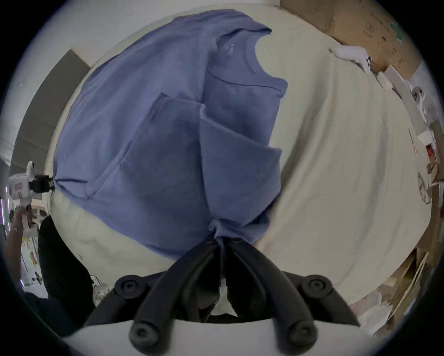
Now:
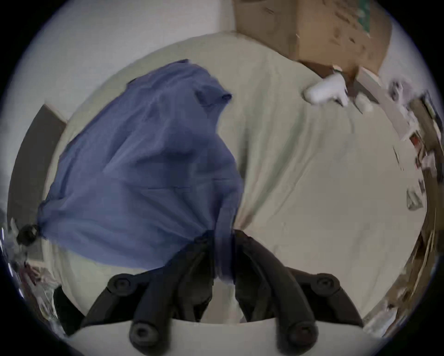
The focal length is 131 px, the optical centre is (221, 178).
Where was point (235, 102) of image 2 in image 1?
[271, 36]
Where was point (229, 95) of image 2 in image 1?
[267, 32]
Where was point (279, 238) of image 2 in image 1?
[308, 111]
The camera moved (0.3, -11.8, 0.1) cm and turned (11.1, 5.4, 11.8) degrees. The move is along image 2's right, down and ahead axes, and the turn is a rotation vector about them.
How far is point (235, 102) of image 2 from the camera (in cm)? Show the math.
Same point in image 1: (271, 36)
Lens distortion: too large to triangulate
Depth by eye ~ 18.1 cm
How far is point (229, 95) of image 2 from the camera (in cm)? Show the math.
Same point in image 1: (267, 32)
Lens distortion: too large to triangulate
Depth by eye ~ 18.5 cm
